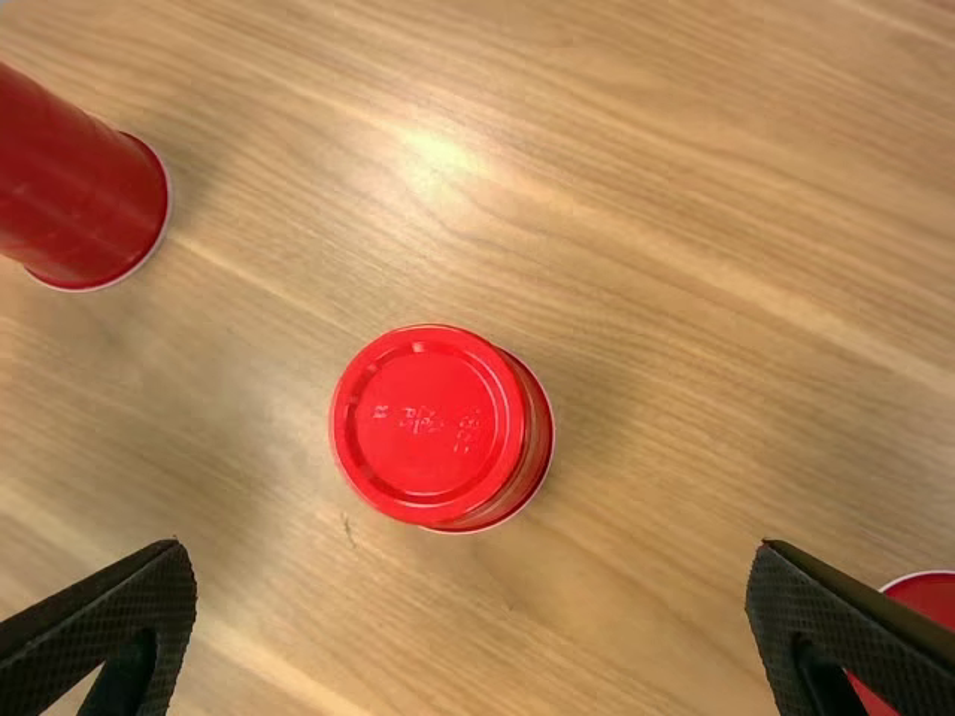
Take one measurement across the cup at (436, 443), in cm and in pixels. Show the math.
True size ≈ 6.0 cm
Endpoints: (411, 522), (473, 335)
Size in the image = √((473 - 411)² + (522 - 335)²) = 197 px
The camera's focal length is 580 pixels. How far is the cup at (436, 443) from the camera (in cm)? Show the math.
Distance = focal length · true size / size in the image = 580 · 6.0 / 197 = 17.7 cm
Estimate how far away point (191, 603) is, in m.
0.096
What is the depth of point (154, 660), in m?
0.085
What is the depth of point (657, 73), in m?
0.314
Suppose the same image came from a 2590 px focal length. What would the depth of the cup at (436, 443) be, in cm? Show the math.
Distance = focal length · true size / size in the image = 2590 · 6.0 / 197 = 78.9 cm
